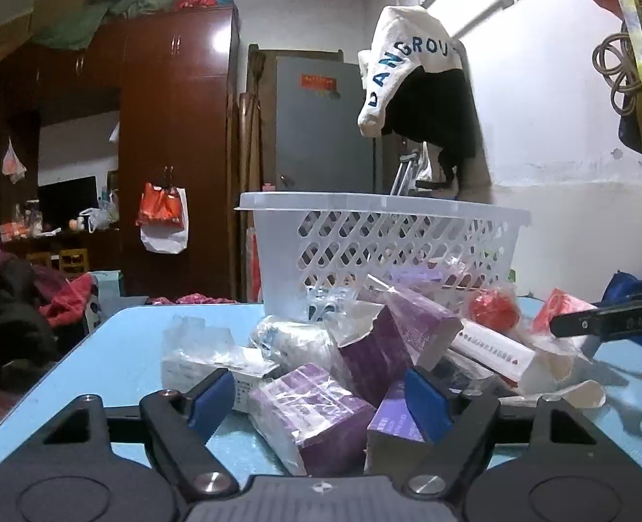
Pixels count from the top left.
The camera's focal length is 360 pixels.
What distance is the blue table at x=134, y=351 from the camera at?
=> 28.0 cm
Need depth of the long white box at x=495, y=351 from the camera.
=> 20.3 cm
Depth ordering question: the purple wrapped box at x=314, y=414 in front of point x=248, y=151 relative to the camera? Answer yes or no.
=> yes
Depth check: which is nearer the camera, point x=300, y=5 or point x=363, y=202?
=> point x=363, y=202
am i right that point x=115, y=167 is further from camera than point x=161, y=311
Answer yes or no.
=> yes
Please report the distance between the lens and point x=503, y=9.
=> 97.5 cm
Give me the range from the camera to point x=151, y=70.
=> 209.0 cm
